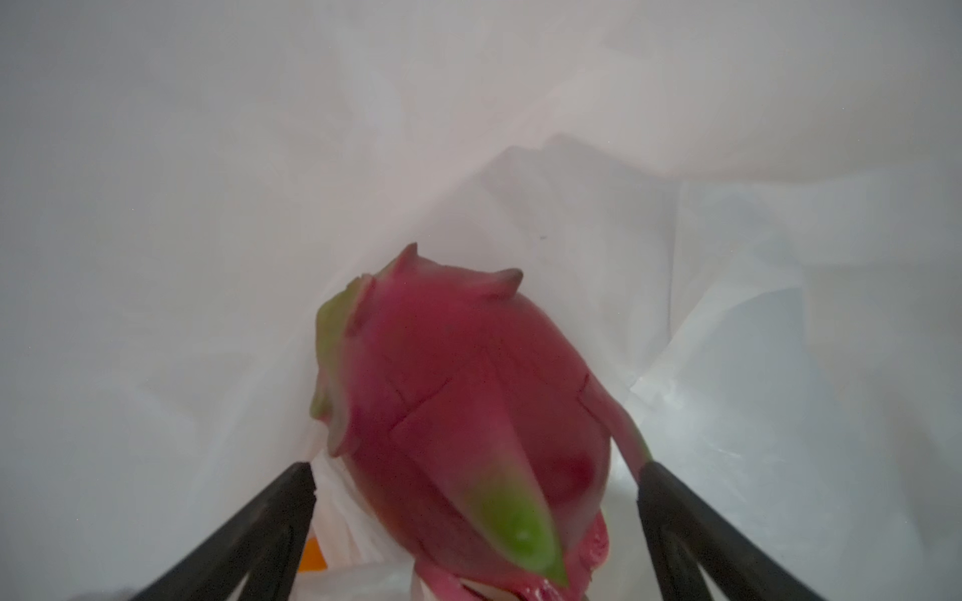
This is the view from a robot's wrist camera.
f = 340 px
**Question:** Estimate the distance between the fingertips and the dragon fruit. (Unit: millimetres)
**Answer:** The Euclidean distance from the gripper fingertips to the dragon fruit is 20 millimetres.

